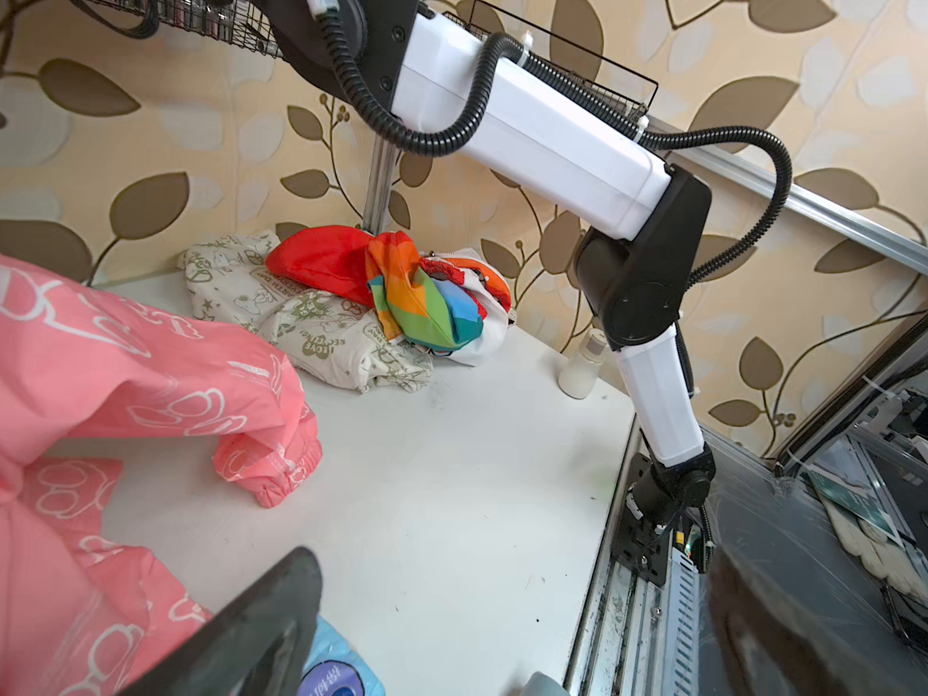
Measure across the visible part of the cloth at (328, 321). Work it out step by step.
True size ≈ 36.8 cm
Edge pixels: (186, 250), (431, 373)
Size in pixels = √((431 − 186)² + (373 − 250)²) = 274 px
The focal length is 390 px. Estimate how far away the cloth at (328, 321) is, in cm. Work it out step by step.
Depth = focal length × true size / size in pixels = 390 × 36.8 / 274 = 52.4 cm
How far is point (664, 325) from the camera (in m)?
0.315
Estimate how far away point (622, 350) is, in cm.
34.6
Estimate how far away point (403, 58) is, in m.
0.218
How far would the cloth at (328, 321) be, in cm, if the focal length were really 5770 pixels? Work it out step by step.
Depth = focal length × true size / size in pixels = 5770 × 36.8 / 274 = 774.9 cm
